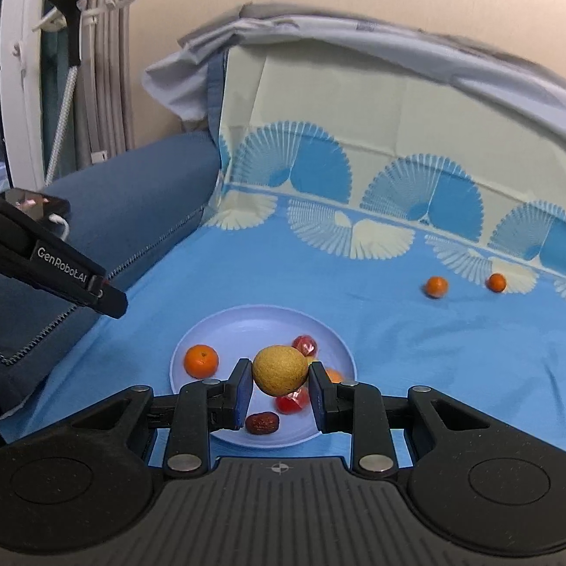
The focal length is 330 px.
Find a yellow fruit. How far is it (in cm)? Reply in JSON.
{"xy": [280, 368], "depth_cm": 13.3}
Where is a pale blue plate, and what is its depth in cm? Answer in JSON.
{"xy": [241, 331], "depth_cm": 40.0}
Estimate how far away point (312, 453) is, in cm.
27.8
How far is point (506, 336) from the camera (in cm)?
41.1
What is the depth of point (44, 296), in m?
0.305
